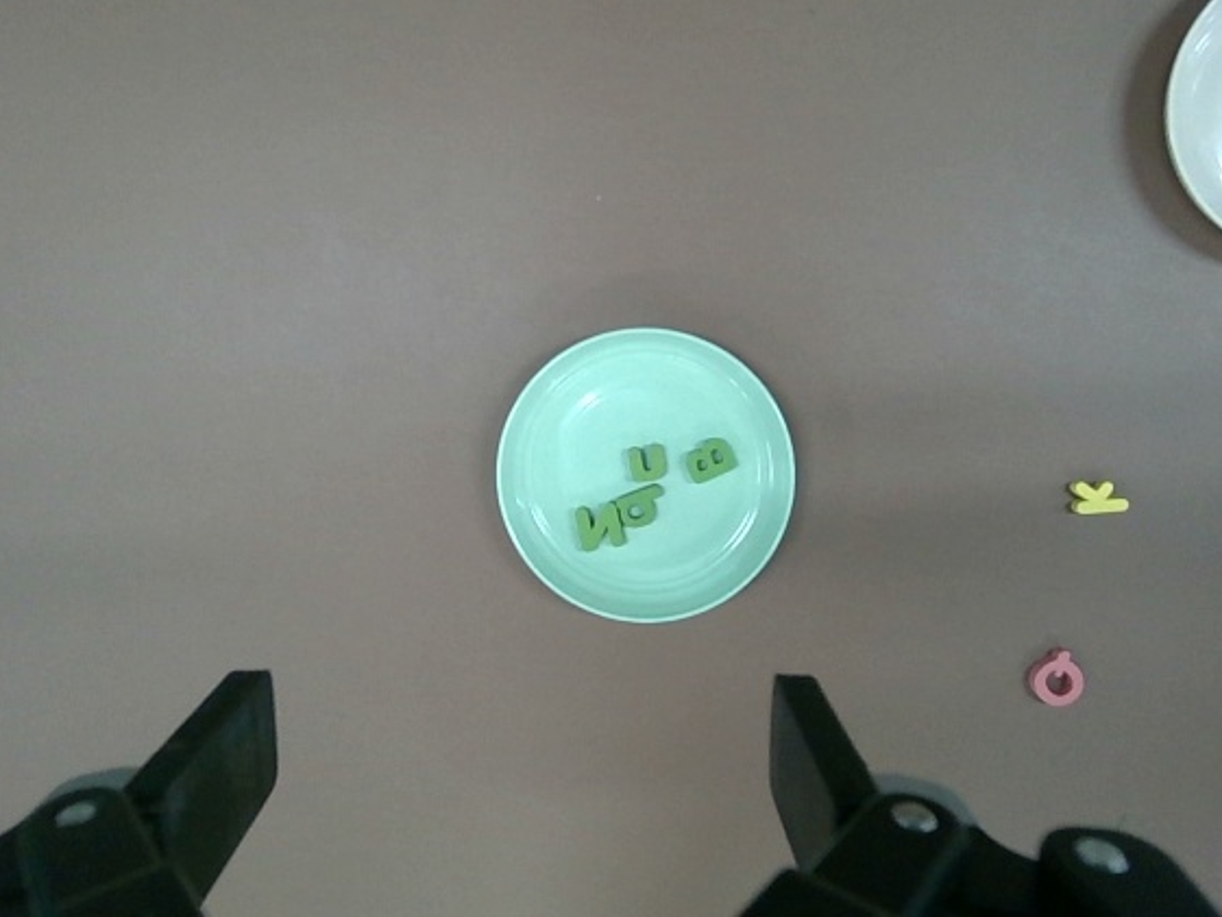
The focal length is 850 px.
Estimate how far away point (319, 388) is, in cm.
60.8
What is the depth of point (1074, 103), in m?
0.558
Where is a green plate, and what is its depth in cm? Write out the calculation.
Location: (658, 556)
Edge pixels: (497, 475), (793, 475)
Size in the image = 793 - 497 = 296 px
Physical size ≈ 20.0 cm
Depth = focal length × physical size / size in the image = 850 × 20.0 / 296 = 57.4 cm
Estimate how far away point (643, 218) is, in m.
0.584
